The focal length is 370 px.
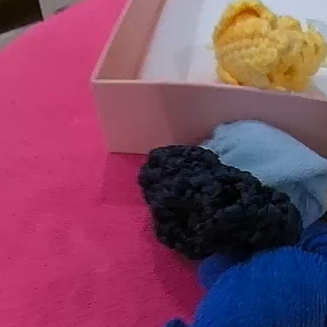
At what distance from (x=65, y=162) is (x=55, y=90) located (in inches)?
2.59

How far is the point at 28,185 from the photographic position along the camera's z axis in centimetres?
20.2

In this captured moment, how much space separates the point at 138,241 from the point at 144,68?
0.436 ft

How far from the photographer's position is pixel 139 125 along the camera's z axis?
200 mm

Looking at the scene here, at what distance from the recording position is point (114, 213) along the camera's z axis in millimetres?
191

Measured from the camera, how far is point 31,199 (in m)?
0.196

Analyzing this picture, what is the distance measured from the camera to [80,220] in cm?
18.9

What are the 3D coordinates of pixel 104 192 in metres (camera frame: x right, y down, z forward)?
(-0.031, 0.015, 0.200)

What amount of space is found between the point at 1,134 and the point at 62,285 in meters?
0.110

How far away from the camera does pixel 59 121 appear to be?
232 millimetres

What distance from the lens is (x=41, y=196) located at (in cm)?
19.8

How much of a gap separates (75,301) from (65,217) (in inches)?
1.75

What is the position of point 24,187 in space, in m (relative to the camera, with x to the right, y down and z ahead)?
(-0.077, 0.010, 0.201)

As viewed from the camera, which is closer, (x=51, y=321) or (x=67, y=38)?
(x=51, y=321)

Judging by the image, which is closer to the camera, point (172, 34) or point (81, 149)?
point (81, 149)

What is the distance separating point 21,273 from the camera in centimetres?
17.1

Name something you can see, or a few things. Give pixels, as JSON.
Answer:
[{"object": "bright blue knit", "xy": [271, 307]}, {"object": "light blue cloth", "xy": [271, 163]}, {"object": "pink box", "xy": [271, 119]}, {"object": "yellow knit", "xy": [264, 44]}, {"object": "dark navy knit", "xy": [211, 205]}]

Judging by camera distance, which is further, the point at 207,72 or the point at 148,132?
the point at 207,72
